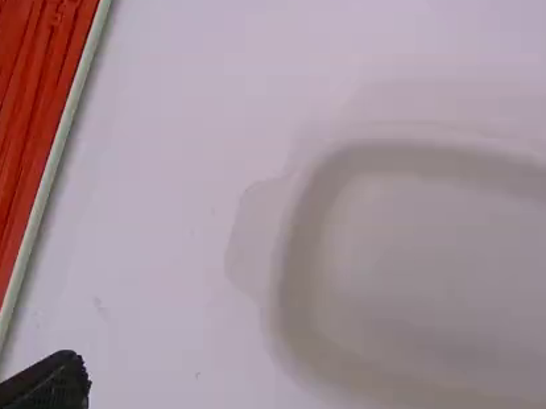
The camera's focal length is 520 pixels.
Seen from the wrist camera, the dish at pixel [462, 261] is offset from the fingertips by 0.072 metres to the right.
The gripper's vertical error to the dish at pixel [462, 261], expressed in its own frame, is 0.091 metres down.
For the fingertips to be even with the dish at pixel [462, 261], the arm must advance 0.172 metres.
